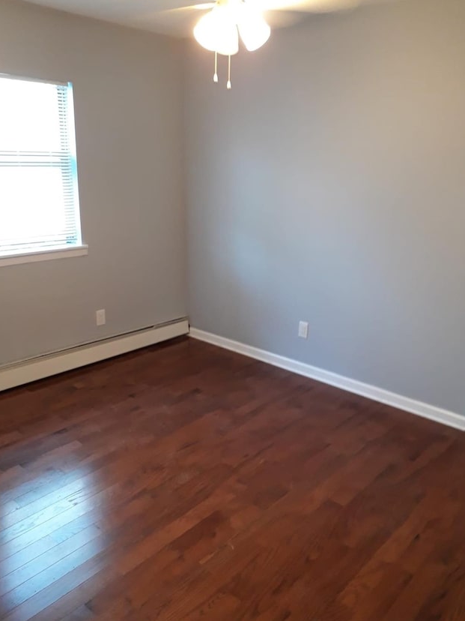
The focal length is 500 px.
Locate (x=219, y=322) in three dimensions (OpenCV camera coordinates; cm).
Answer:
(-11, 9, 405)

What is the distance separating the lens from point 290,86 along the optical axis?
10.5ft

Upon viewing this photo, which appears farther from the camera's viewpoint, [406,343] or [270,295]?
[270,295]

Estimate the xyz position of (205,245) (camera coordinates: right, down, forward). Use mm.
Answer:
(-215, -517, 3988)

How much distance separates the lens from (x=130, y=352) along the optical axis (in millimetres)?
3872

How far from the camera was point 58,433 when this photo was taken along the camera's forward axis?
2.73 meters

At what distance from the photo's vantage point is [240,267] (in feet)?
12.4

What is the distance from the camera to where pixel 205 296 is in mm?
4098

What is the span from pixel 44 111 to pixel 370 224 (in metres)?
2.14

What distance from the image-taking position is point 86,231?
11.3 ft

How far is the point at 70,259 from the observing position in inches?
134

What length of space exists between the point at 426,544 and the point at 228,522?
2.64ft

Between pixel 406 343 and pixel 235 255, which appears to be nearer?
pixel 406 343

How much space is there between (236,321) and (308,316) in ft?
2.22

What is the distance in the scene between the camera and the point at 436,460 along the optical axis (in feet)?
8.39

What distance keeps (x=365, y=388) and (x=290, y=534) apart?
4.60 ft

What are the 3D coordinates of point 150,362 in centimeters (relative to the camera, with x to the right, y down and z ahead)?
(-61, 39, 371)

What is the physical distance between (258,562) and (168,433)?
101 centimetres

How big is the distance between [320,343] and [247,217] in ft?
3.45

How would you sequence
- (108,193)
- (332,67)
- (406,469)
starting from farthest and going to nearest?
(108,193) > (332,67) > (406,469)

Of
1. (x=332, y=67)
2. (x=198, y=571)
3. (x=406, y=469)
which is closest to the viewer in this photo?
(x=198, y=571)

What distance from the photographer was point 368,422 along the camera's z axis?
292 centimetres

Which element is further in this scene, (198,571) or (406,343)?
(406,343)
